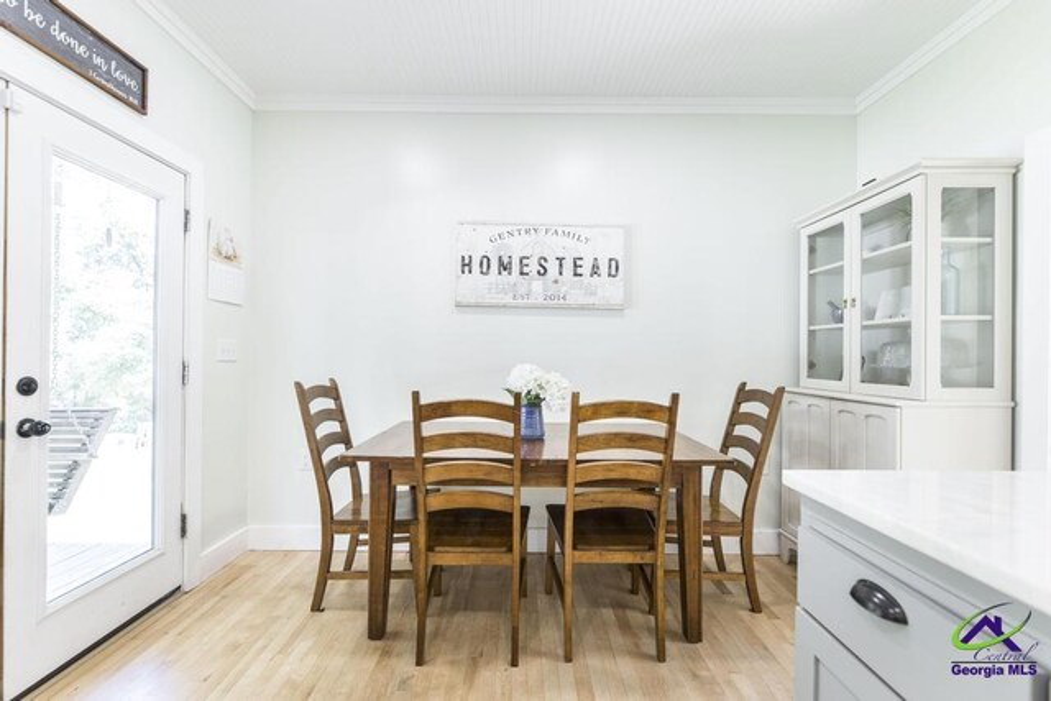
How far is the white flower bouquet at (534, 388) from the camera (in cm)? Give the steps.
Edges: (506, 376), (569, 398)
True span ≈ 30.7 cm
Span in the image = sqrt((569 - 506)^2 + (398 - 376)^2) = 67 px
Focal length ≈ 530 px
Distance from the camera = focal length * true span / span in the image = 530 * 30.7 / 67 = 242.9 cm
